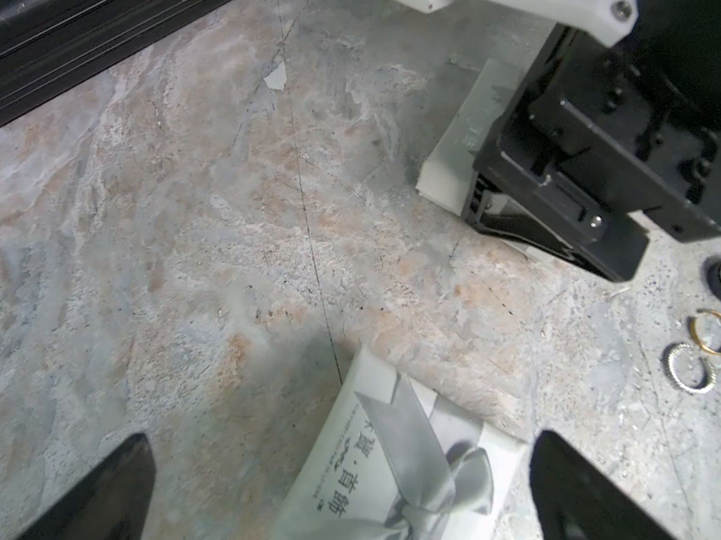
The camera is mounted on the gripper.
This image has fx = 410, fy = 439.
### Relative to the gripper's current aim, how far over and up or down is the grey bow at (424, 470)?
Right 3.0 centimetres and down 5.8 centimetres

### How deep is the grey bow at (424, 470) relative to the fingertips, in the gripper's pointing direction?
3.1 centimetres

